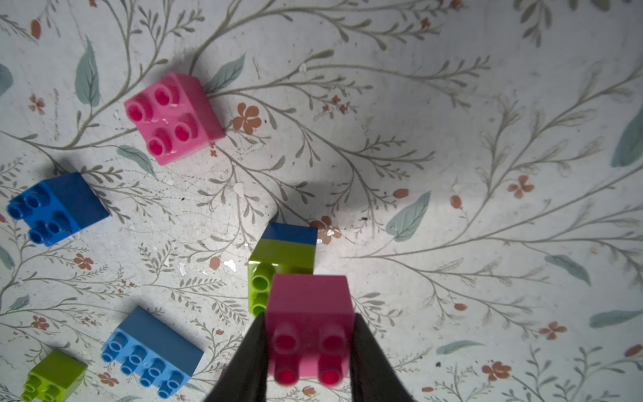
How far back from the lens is the spot at column 544, row 165? A rough figure will do.
That's 0.12 m.

How far back from the lens is the spot at column 290, row 359? A rough figure will do.
That's 0.08 m.

How far back from the lens is the pink brick located at column 310, row 302? A rough figure will do.
That's 0.08 m.

